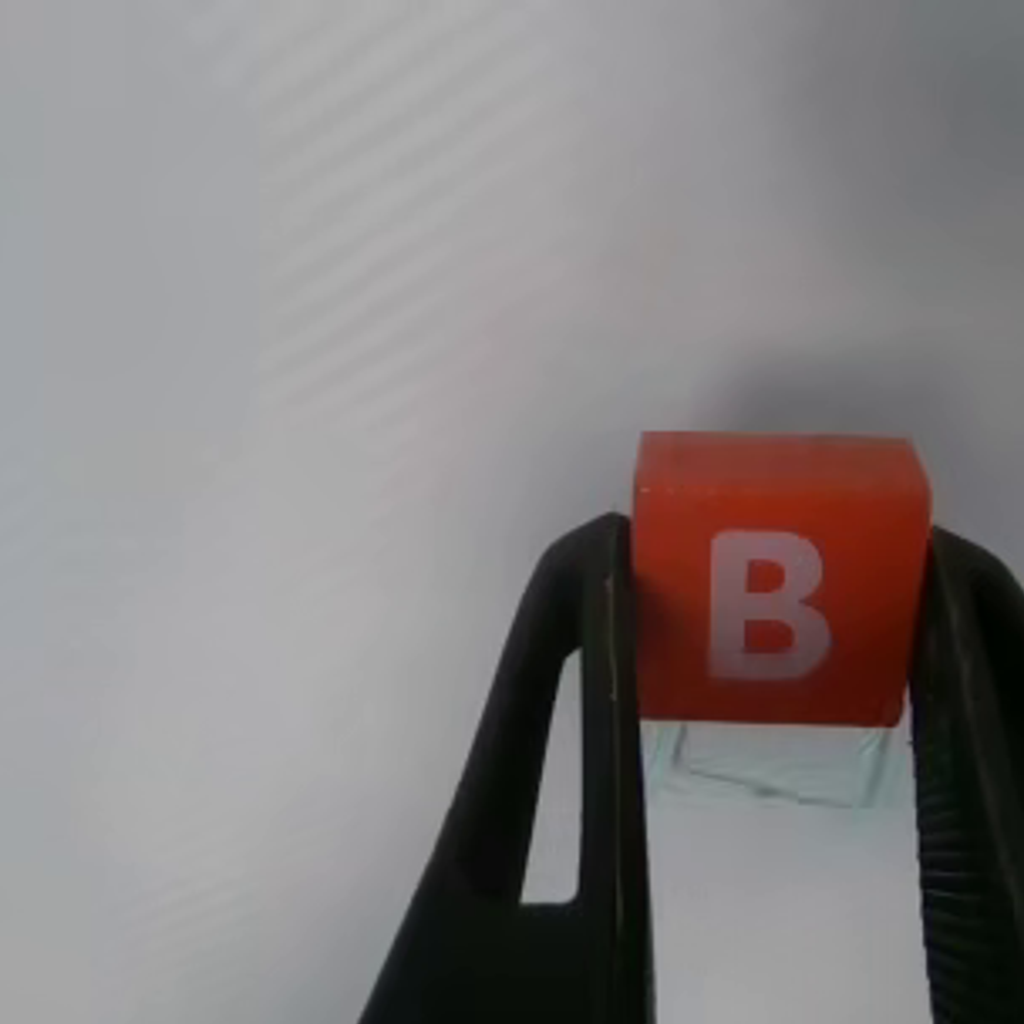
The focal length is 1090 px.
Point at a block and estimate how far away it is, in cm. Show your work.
Pixel: (776, 517)
Opposite edges: (776, 724), (783, 437)
Span in the image = √((783 − 776)² + (724 − 437)²) = 287 px
True span ≈ 3.1 cm
Depth = focal length × true span / span in the image = 1090 × 3.1 / 287 = 11.8 cm
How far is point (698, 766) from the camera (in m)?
0.207
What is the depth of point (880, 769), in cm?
20.8
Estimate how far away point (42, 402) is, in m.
0.169
